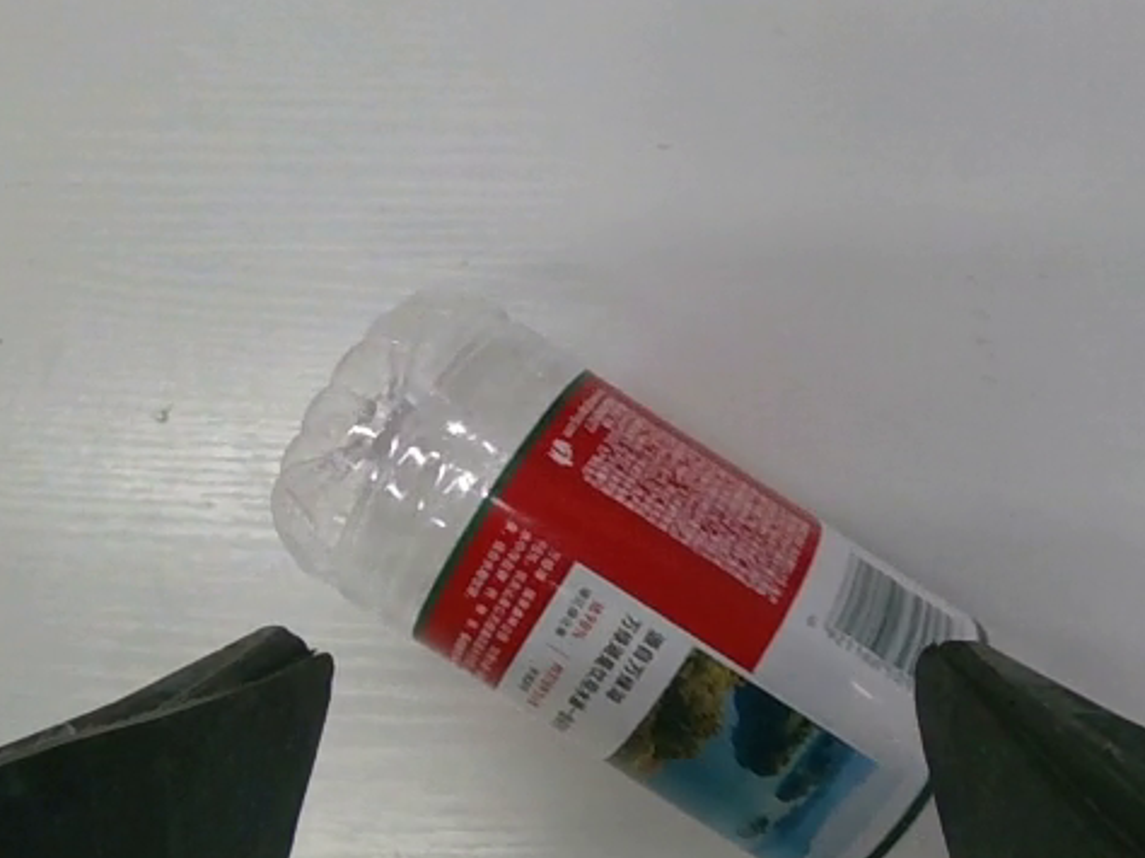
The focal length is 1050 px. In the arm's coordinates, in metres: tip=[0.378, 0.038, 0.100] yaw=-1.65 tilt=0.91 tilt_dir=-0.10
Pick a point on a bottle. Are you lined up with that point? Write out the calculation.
Bottle: at (510, 513)
Going straight down, the gripper lands at: (614, 636)
Offset right in the image ≈ -0.018 m
Offset up in the image ≈ 0.022 m
Image right, in the arm's axes = (cos(yaw), sin(yaw)) = (cos(-1.65), sin(-1.65)) = (-0.079, -0.997)
Image up, in the arm's axes = (-sin(yaw), cos(yaw)) = (0.997, -0.079)
Move = offset right * image right + offset up * image up = -0.018 * (-0.079, -0.997) + 0.022 * (0.997, -0.079) = (0.023, 0.016) m
Goal = tip + move = (0.378, 0.038) + (0.023, 0.016) = (0.401, 0.054) m
Length of the move = sqrt(0.023^2 + 0.016^2) = 0.028 m
Lined up (within 0.02 m)? 0.028 >= 0.02, so no
